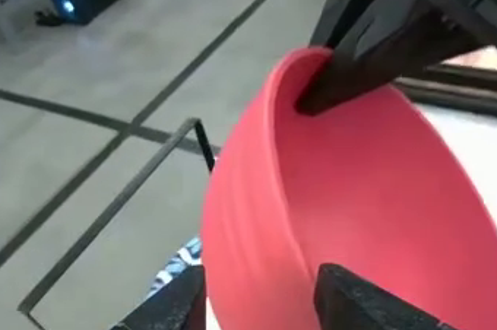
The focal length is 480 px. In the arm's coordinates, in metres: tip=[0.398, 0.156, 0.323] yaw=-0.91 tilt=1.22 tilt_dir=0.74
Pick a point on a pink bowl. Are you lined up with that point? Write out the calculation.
Pink bowl: pixel (342, 190)
Going straight down, the gripper lands at: (268, 311)
Error right in the picture ≈ 0.034 m
Error up in the picture ≈ 0.095 m
Picture right, in the arm's axes = (cos(yaw), sin(yaw)) = (cos(-0.91), sin(-0.91)) = (0.614, -0.790)
Picture up, in the arm's axes = (-sin(yaw), cos(yaw)) = (0.790, 0.614)
Move = error right · picture right + error up · picture up = 0.034 · (0.614, -0.790) + 0.095 · (0.790, 0.614) = (0.096, 0.031) m
Target = tip + move = (0.398, 0.156) + (0.096, 0.031) = (0.494, 0.187) m
Distance to move = √(0.096² + 0.031²) = 0.101 m
Lined up (within 0.02 m)? 0.101 ≥ 0.02, so no
